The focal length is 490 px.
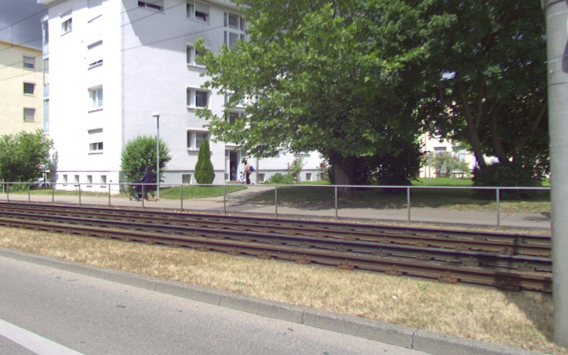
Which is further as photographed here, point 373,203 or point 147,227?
point 373,203

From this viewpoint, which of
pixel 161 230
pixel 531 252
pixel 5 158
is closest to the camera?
pixel 531 252

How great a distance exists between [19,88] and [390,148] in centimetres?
4122

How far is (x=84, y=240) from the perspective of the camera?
10687 mm

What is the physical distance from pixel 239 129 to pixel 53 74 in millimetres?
20457

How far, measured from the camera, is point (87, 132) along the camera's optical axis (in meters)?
29.0

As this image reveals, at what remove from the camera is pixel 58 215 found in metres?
16.9

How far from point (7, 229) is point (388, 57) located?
1222 cm

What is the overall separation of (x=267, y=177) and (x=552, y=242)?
84.3 ft

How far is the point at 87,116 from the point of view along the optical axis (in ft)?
94.8

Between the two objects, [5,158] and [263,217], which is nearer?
[263,217]

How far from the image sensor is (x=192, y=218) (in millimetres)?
15531

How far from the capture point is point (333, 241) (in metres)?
9.86

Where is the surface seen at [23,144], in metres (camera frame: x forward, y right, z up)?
(31.94, -18.29, 2.25)

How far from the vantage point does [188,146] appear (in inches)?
1251

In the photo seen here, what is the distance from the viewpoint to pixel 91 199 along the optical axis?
79.5 ft

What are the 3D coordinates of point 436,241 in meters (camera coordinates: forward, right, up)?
(10.40, 2.99, -1.24)

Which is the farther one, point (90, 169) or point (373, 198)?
point (90, 169)

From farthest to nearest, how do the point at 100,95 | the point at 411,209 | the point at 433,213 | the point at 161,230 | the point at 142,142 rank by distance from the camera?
the point at 100,95
the point at 142,142
the point at 411,209
the point at 433,213
the point at 161,230

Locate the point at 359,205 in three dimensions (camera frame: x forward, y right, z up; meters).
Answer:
(17.94, 2.59, -0.96)

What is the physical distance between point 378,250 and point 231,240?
3373 millimetres

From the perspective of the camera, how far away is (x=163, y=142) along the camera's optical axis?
2973 centimetres

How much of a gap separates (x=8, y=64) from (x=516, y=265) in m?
50.3
